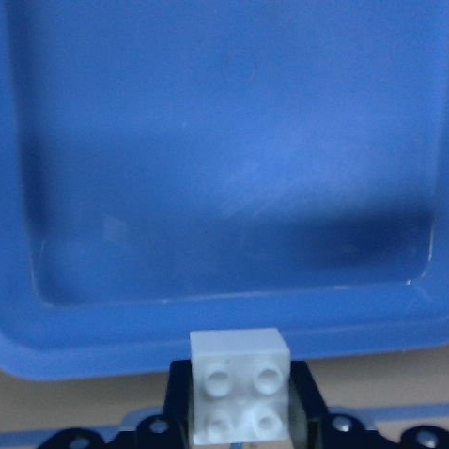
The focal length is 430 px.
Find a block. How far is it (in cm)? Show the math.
Pixel: (240, 366)
Edge pixels: (192, 387), (287, 386)
Span in the image = √((287 − 192)² + (387 − 386)²) = 95 px
Physical span ≈ 3.1 cm
Distance from the camera = focal length × physical span ÷ span in the image = 430 × 3.1 ÷ 95 = 14.0 cm
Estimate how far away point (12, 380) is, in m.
0.214
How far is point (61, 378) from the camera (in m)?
0.212
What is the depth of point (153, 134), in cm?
20.0
